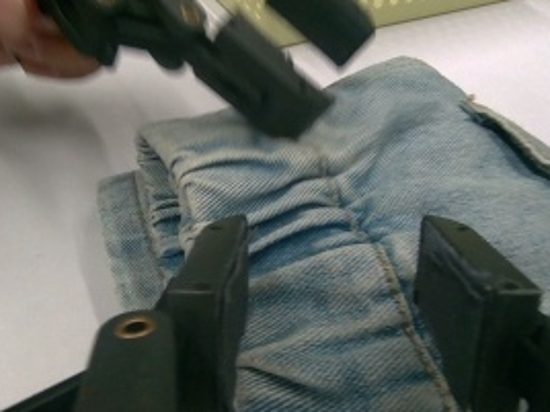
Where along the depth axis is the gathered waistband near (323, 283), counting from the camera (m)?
About 0.11 m
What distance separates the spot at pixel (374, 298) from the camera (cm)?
About 10 cm
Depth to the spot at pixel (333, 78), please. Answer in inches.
About 11 in
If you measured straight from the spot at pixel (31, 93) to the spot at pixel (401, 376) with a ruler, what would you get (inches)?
About 10 in
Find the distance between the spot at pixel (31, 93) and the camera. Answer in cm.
About 26 cm
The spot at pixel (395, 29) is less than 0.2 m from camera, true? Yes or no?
No
